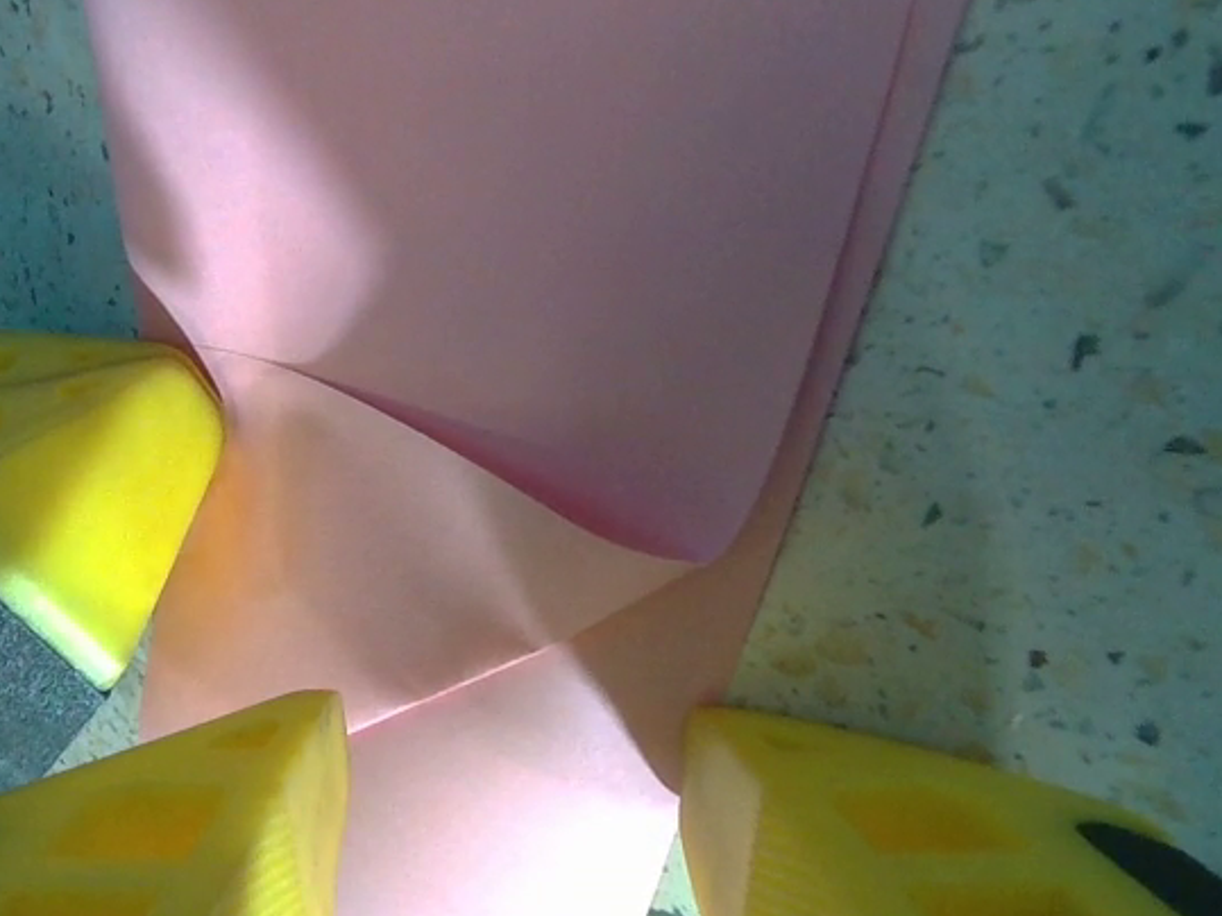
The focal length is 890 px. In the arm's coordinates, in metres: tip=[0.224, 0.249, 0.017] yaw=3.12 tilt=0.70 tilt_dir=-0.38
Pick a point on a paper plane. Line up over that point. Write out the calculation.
Paper plane: pixel (524, 148)
Where the gripper would land: (561, 701)
Error right in the image: about -0.005 m
Error up in the image: about 0.059 m
Image right, in the arm's axes = (cos(yaw), sin(yaw)) = (cos(3.12), sin(3.12)) = (-1.000, 0.022)
Image up, in the arm's axes = (-sin(yaw), cos(yaw)) = (-0.022, -1.000)
Move = error right * image right + error up * image up = -0.005 * (-1.000, 0.022) + 0.059 * (-0.022, -1.000) = (0.004, -0.059) m
Goal = tip + move = (0.224, 0.249) + (0.004, -0.059) = (0.228, 0.190) m
Length of the move = sqrt(0.004^2 + (-0.059)^2) = 0.059 m
Lined up before the move (within 0.02 m)? 0.059 >= 0.02, so no
